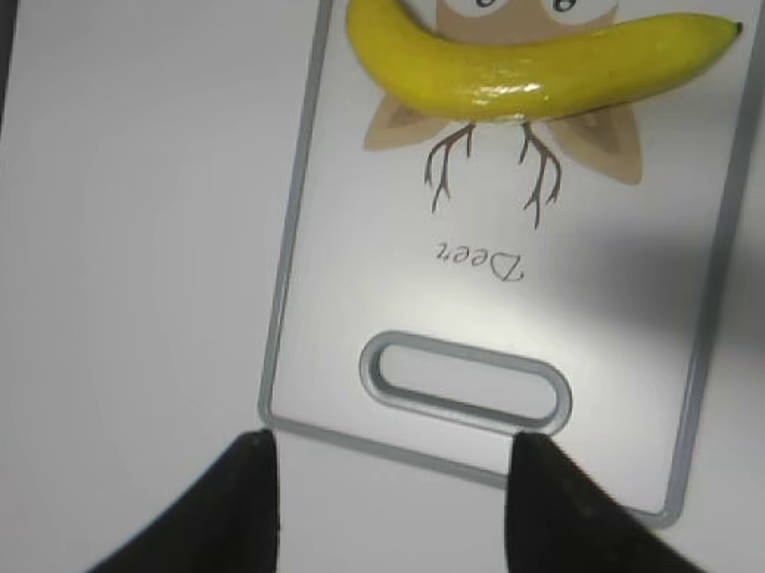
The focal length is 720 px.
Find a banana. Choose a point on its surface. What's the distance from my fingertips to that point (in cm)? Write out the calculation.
Where the fingertips would meet: pixel (390, 489), depth ≈ 12.0 cm
Banana: pixel (627, 62), depth ≈ 31.7 cm
Forward = object depth − fingertip depth = 31.7 − 12.0 = 19.7 cm
Right of the fingertips ≈ 10.6 cm
Down from the fingertips ≈ -13.3 cm
Distance = √(forward² + right² + down²) = √(19.7² + 10.6² + (-13.3)²) = 26.0 cm
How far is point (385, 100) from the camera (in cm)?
38.1
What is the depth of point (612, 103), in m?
0.335
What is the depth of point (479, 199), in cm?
36.8
